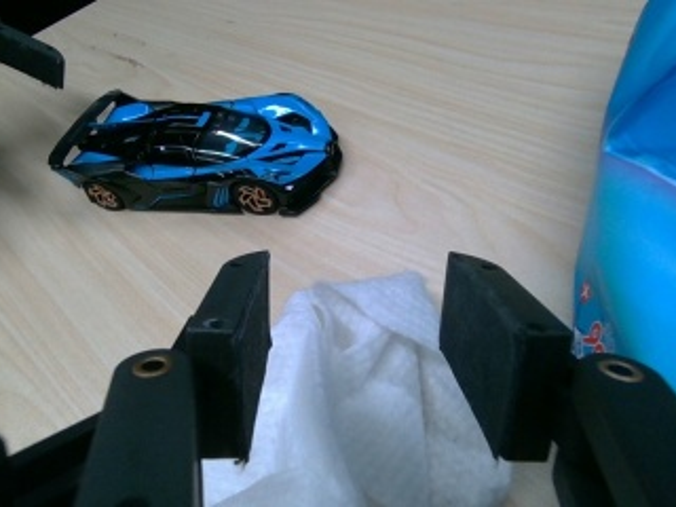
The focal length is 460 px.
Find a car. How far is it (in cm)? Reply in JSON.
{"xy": [235, 155], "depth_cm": 21.9}
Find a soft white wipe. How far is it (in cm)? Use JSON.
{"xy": [370, 438], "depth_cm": 13.8}
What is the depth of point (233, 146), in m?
0.22
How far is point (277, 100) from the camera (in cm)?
24.0
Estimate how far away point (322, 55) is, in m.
0.31
